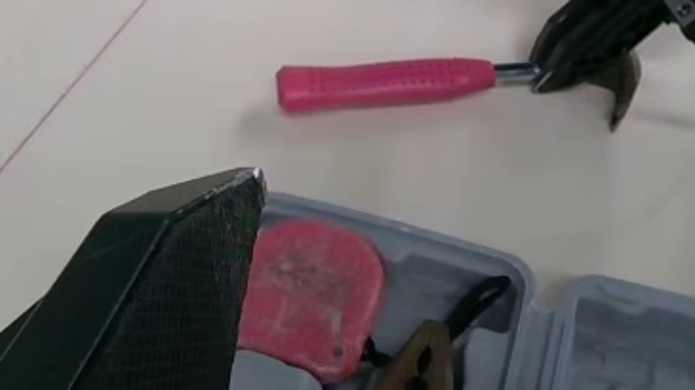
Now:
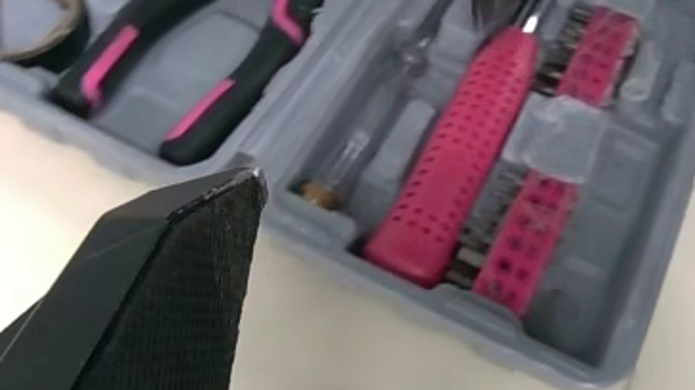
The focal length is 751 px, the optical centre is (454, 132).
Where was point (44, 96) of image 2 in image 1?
out of view
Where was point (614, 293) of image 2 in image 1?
out of view
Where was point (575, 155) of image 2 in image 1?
out of view
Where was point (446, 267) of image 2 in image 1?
out of view
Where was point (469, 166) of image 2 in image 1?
out of view
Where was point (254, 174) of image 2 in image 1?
on the gripper
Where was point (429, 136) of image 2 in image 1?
out of view
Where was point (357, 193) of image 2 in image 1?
out of view
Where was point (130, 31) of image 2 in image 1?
out of view
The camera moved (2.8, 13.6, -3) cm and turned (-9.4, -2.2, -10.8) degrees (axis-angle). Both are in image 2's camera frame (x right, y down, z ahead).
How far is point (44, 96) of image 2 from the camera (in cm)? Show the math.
Match in image 1: out of view, so can't triangulate
Depth ≈ 22.5 cm
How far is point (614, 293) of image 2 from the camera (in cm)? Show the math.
Match in image 1: out of view, so can't triangulate
Depth ≈ 22.3 cm
